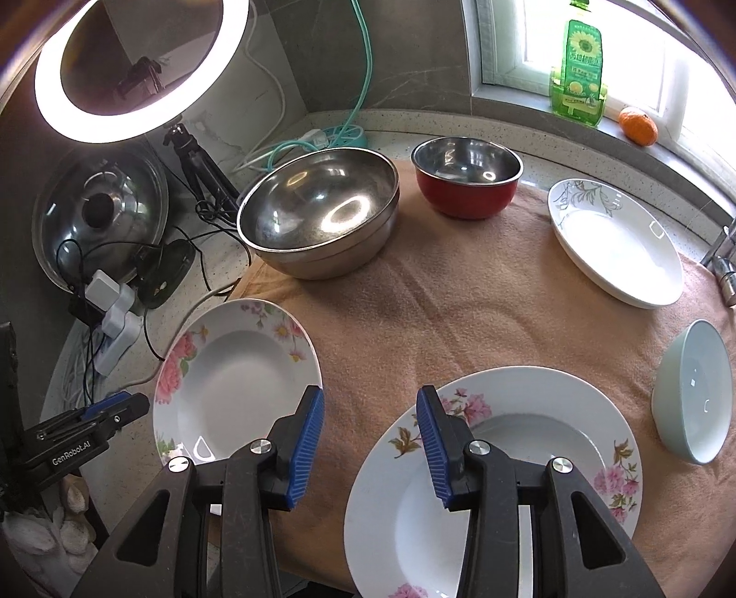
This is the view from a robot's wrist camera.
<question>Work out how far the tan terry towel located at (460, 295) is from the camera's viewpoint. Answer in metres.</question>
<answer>0.221 metres.</answer>
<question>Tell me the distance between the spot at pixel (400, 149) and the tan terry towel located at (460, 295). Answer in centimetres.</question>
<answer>33.3 centimetres.</answer>
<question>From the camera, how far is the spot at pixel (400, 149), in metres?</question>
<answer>0.417 metres.</answer>
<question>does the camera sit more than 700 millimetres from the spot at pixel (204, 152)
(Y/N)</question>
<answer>N.</answer>
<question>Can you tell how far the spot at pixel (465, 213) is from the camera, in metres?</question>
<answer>0.243 metres.</answer>
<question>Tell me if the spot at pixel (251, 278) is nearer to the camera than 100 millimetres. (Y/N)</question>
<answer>N.</answer>
